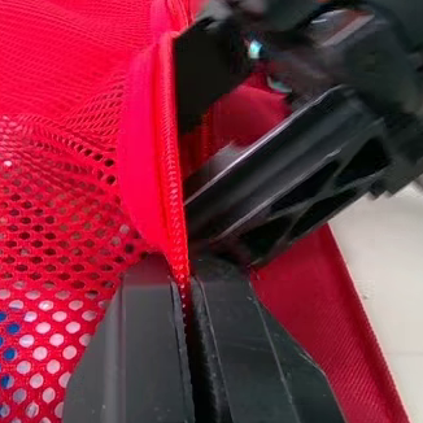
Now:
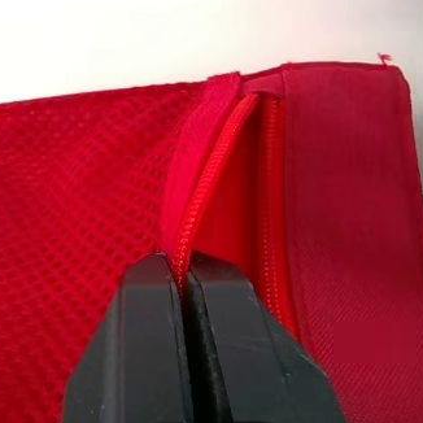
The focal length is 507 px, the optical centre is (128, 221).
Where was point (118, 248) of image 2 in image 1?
[75, 107]
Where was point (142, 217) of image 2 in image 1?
[93, 94]
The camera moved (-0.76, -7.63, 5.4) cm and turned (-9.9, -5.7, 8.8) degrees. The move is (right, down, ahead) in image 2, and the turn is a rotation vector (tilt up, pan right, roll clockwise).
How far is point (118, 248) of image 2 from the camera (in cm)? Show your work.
In image 1: (75, 107)
Lens distortion: small
Corrected for the turn = (75, 107) rotated by (9.9, 5.7, -8.8) degrees = (100, 18)
Parallax in y = 18 - 248 = -230 px
Pixels from centre = 18 - 221 = -203 px
Depth = (focal length × move down - pixels from centre × move ahead) / parallax = (507 × (-7.63) - (-203) × 5.4) / (-230) = (-3868.41 - (-1096.2)) / (-230) = -2772.21 / (-230) = 12.1 cm
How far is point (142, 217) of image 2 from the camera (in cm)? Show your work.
In image 1: (93, 94)
Lens distortion: small
Corrected for the turn = (93, 94) rotated by (9.9, 5.7, -8.8) degrees = (116, 0)
Parallax in y = 0 - 217 = -217 px
Pixels from centre = 0 - 221 = -221 px
Depth = (focal length × move down - pixels from centre × move ahead) / parallax = (507 × (-7.63) - (-221) × 5.4) / (-217) = (-3868.41 - (-1193.4)) / (-217) = -2675.01 / (-217) = 12.3 cm
